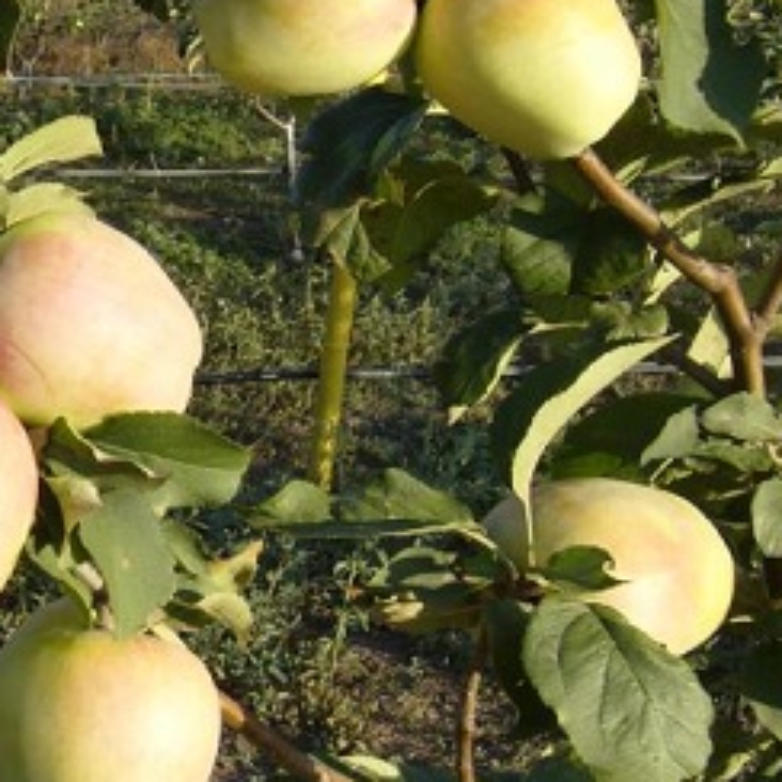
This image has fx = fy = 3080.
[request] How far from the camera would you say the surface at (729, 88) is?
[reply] 981 millimeters
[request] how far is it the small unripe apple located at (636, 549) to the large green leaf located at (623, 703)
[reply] 73 millimeters
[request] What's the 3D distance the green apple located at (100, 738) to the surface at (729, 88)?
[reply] 288 millimeters
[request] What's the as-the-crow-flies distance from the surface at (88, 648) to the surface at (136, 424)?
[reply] 97 millimeters
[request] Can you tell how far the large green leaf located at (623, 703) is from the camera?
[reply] 980 millimeters
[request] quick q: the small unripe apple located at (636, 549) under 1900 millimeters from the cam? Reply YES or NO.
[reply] YES
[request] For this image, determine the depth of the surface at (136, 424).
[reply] 917 millimeters
